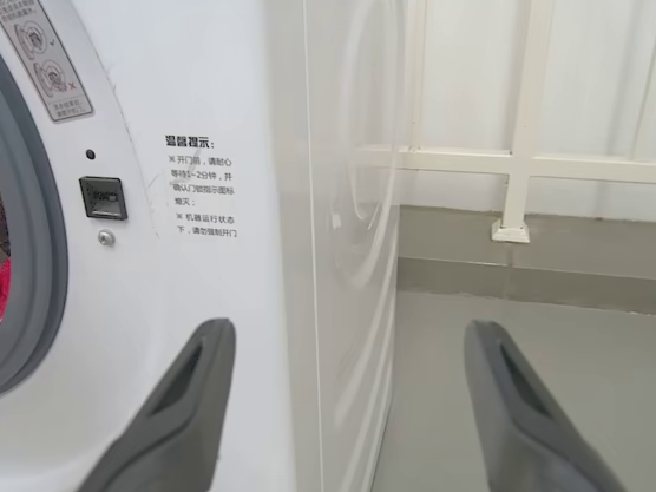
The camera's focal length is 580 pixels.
what is distance of the surface at <341, 315> to the camera
A) 26.4 centimeters
B) 41.5 centimeters
C) 65.1 centimeters
Answer: B
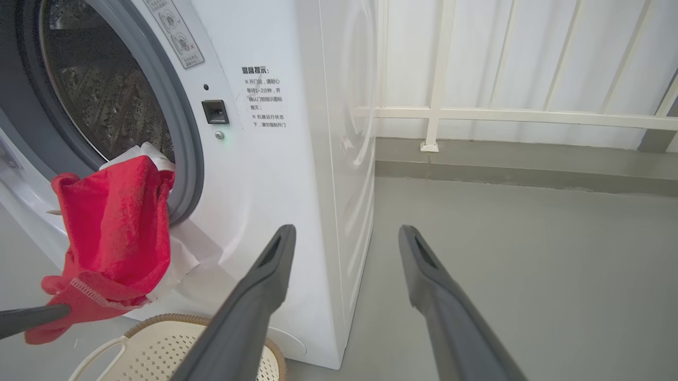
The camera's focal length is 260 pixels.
what is distance of the surface at <607, 205> to the camera
A) 184.9 centimeters
B) 386.8 centimeters
C) 42.2 centimeters
D) 88.4 centimeters
Answer: D
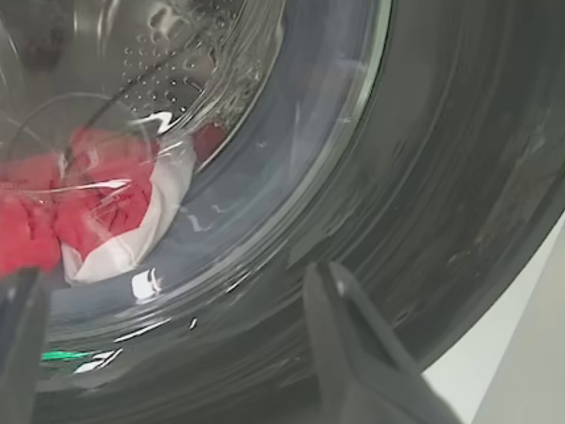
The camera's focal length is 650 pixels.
what is distance of the surface at <70, 388> to the camera
A) 31.6 centimeters
B) 47.3 centimeters
Answer: A
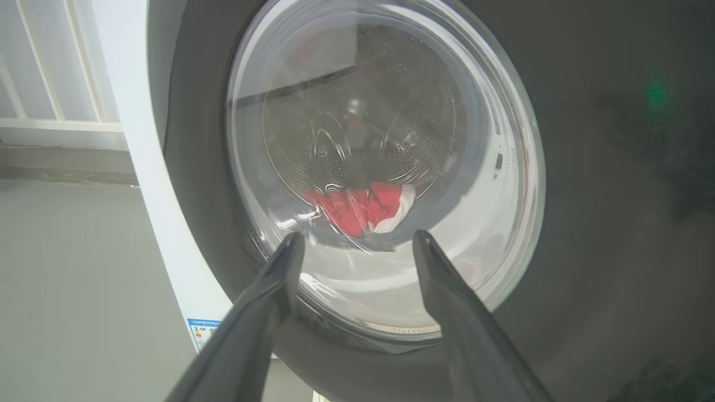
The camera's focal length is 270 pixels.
what is distance of the surface at <217, 300> to the camera
A) 410.9 centimeters
B) 46.8 centimeters
C) 199.2 centimeters
D) 96.6 centimeters
Answer: B
